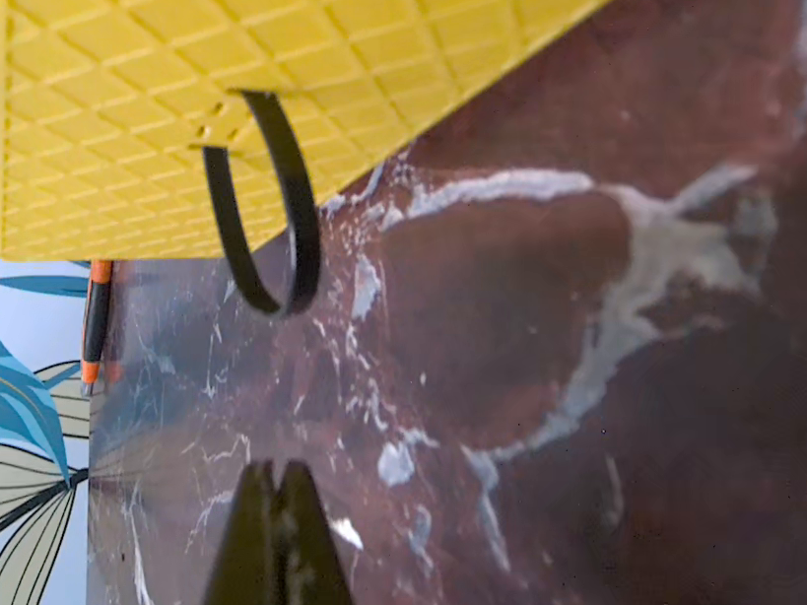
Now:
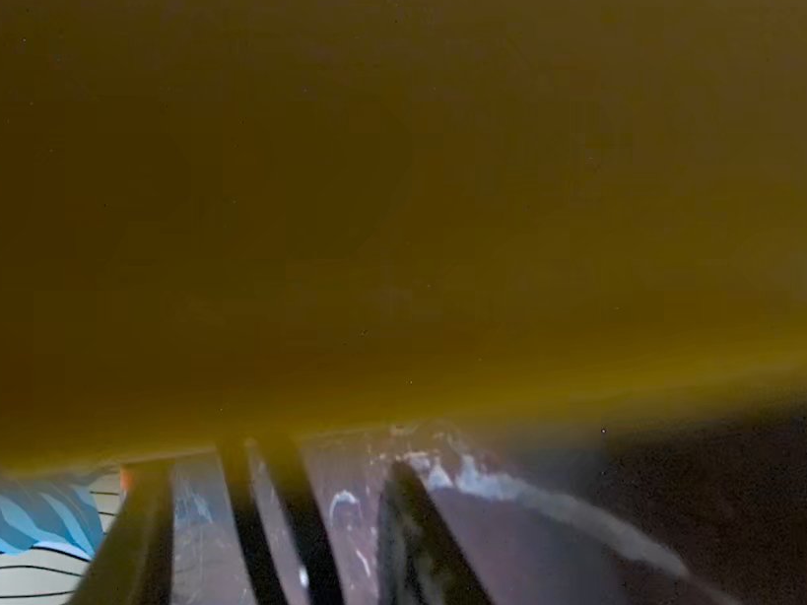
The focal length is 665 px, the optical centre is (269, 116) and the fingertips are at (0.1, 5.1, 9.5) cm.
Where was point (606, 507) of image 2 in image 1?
[531, 166]
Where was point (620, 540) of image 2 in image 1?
[538, 186]
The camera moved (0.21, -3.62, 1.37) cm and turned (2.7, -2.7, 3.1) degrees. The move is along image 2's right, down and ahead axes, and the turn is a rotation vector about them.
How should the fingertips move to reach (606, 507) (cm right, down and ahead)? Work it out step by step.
Same point in image 1: (531, 166)
Lens distortion: small
Corrected for the turn = (531, 166) rotated by (-2.7, 2.7, -3.1) degrees = (572, 183)
Parallax in y = 183 − 507 = -324 px
Pixels from centre = 183 − 116 = 67 px
Depth = (focal length × move down − pixels from centre × move ahead) / parallax = (665 × (-3.62) − 67 × 1.37) / (-324) = (-2407.3 − 91.79) / (-324) = -2499.09 / (-324) = 7.7 cm
Right of the camera ≈ 3.9 cm
Down from the camera ≈ 4.2 cm
Offset = (right, down, depth) − fingertips = (3.9, 4.2, 7.7) − (0.1, 5.1, 9.5) = (3.8, -0.9, -1.8) cm
Between the fingers? maybe
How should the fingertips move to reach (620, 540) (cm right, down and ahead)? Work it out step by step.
Same point in image 1: (538, 186)
Lens distortion: small
Corrected for the turn = (538, 186) rotated by (-2.7, 2.7, -3.1) degrees = (581, 204)
Parallax in y = 204 − 540 = -336 px
Pixels from centre = 204 − 116 = 88 px
Depth = (focal length × move down − pixels from centre × move ahead) / parallax = (665 × (-3.62) − 88 × 1.37) / (-336) = (-2407.3 − 120.56) / (-336) = -2527.86 / (-336) = 7.5 cm
Right of the camera ≈ 4.0 cm
Down from the camera ≈ 4.5 cm
Offset = (right, down, depth) − fingertips = (4.0, 4.5, 7.5) − (0.1, 5.1, 9.5) = (3.9, -0.6, -2.0) cm
Between the fingers? maybe
